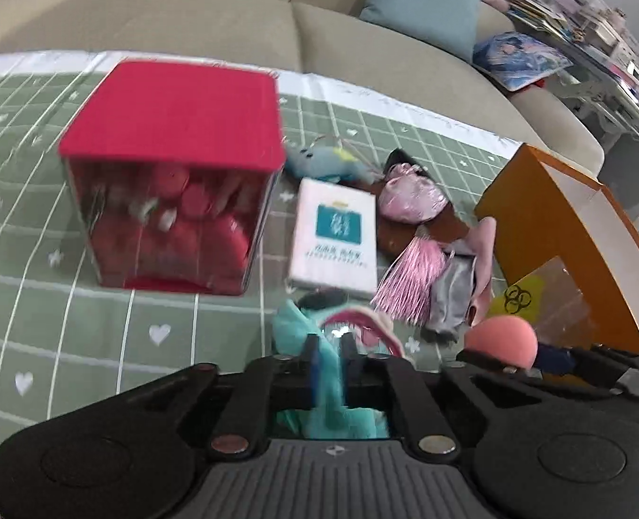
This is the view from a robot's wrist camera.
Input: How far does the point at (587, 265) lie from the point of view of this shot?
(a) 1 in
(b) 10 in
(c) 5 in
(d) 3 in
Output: (b) 10 in
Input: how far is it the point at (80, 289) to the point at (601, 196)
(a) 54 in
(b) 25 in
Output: (b) 25 in
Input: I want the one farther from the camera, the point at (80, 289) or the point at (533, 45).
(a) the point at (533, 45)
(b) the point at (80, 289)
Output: (a) the point at (533, 45)
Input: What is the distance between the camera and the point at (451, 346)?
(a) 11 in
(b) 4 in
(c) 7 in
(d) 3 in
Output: (a) 11 in
